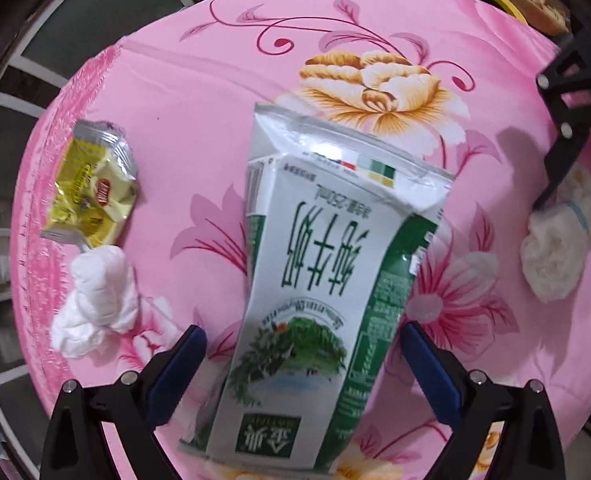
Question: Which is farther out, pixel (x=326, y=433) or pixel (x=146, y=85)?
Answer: pixel (x=146, y=85)

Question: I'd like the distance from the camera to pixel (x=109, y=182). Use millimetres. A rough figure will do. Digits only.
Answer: 111

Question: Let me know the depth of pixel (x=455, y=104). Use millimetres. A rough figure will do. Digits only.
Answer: 110

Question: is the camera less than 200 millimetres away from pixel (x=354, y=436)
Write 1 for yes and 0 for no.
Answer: 1

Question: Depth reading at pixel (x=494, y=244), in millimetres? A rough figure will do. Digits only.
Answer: 103

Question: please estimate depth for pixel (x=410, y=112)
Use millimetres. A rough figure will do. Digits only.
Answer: 114

